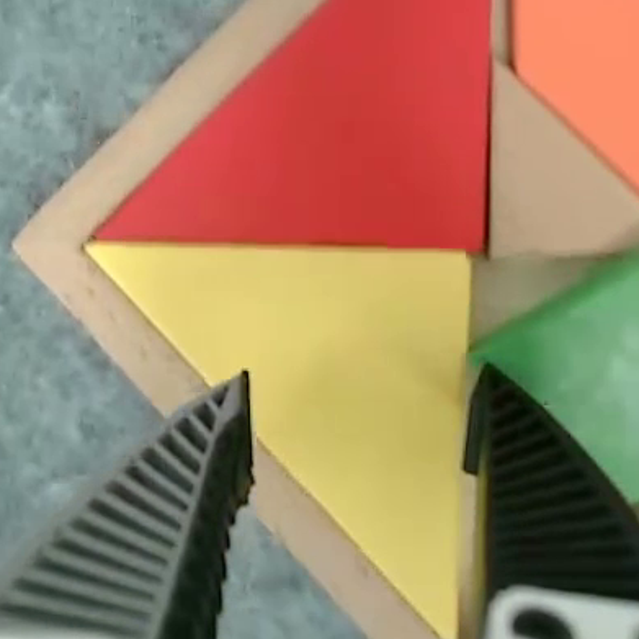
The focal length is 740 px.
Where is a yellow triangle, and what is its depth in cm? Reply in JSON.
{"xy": [335, 352], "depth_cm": 13.1}
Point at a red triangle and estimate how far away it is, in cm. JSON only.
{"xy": [352, 123], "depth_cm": 12.9}
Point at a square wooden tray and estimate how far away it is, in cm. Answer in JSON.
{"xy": [46, 250], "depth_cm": 13.5}
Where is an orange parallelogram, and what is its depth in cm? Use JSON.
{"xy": [621, 56], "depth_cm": 12.3}
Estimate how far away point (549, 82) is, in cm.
12.5
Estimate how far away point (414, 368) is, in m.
0.130
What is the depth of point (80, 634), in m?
0.075
